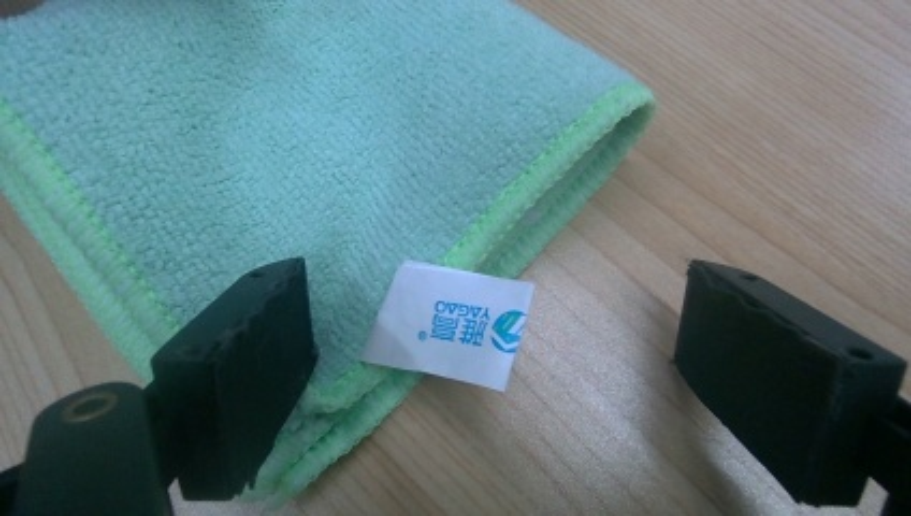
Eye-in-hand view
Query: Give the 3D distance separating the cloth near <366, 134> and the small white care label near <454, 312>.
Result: 4.2cm
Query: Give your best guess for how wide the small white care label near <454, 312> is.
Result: Probably around 2.9cm.
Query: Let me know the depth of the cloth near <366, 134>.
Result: I'd estimate 9.8cm.
